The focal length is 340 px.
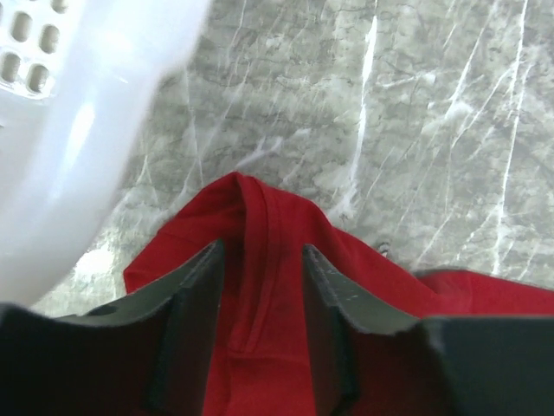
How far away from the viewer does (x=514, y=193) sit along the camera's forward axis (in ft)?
0.722

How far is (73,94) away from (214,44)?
64 mm

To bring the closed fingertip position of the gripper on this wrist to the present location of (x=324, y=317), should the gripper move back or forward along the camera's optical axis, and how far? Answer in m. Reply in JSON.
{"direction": "back", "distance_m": 0.077}

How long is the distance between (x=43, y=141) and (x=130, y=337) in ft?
0.400

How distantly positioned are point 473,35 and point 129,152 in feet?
0.636

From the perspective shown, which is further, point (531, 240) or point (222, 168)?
point (531, 240)

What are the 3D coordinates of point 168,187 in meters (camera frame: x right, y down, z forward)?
(-0.051, -0.011, 0.160)

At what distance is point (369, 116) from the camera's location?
0.181m

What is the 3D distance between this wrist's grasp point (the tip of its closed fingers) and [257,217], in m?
0.015

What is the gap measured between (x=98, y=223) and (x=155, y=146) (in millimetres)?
44

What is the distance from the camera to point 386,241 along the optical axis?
7.87 inches

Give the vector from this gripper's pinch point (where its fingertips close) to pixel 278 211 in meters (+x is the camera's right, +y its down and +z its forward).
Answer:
(0.007, -0.017, 0.009)

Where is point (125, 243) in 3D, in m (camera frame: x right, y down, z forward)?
(-0.071, 0.016, 0.160)

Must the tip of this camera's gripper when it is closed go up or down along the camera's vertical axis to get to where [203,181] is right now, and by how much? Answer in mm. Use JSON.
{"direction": "up", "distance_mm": 31}

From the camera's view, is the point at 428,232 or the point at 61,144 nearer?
the point at 61,144

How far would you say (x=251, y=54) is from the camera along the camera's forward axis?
158 millimetres

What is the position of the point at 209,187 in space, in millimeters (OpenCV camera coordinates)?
(-32, -11, 161)

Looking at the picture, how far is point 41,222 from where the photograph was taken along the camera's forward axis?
0.142 meters

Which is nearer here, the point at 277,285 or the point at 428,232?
the point at 277,285

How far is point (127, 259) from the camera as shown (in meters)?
0.161

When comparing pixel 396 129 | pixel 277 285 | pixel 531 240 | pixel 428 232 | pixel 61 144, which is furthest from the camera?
pixel 531 240

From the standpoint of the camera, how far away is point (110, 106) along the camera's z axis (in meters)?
0.146

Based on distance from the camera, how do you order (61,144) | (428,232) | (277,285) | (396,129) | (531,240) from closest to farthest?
1. (61,144)
2. (277,285)
3. (396,129)
4. (428,232)
5. (531,240)

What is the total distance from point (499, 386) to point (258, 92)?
0.504 ft

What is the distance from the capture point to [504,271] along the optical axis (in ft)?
0.760

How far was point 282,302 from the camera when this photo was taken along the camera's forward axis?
0.557 feet

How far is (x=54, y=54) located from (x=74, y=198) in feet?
0.194
